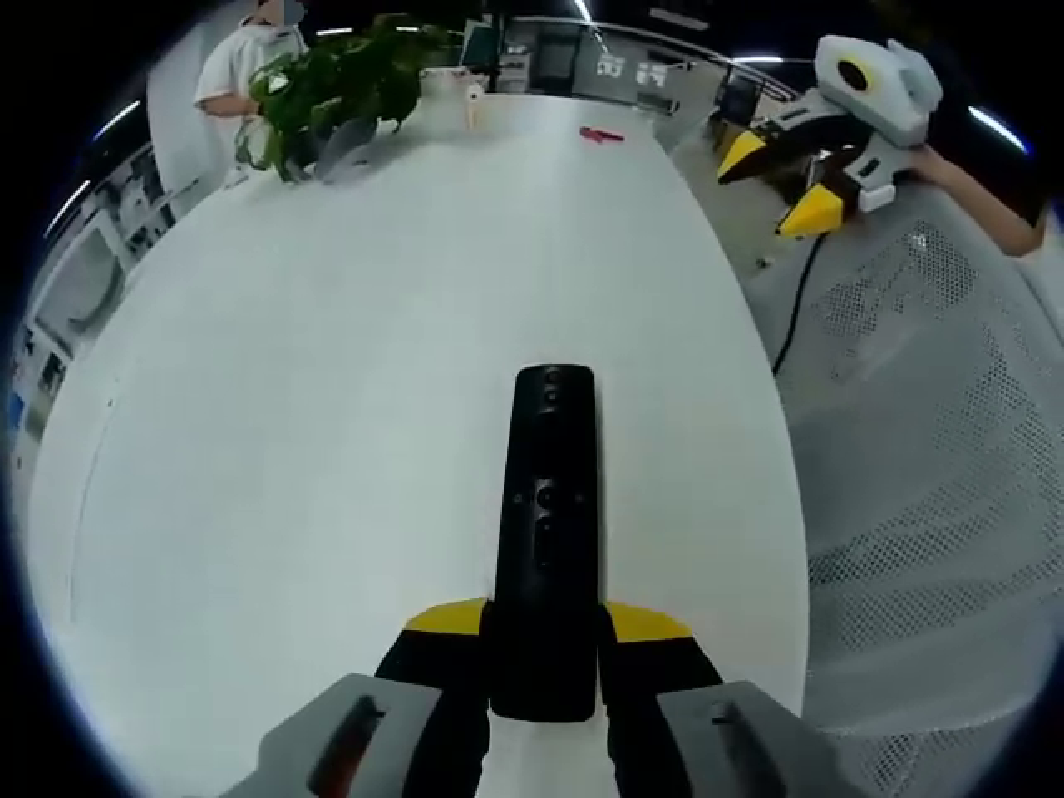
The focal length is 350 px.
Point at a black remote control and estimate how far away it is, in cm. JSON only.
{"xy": [541, 614], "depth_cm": 10.1}
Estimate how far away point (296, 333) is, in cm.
18.2
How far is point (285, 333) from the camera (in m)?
0.182
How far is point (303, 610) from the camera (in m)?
0.109
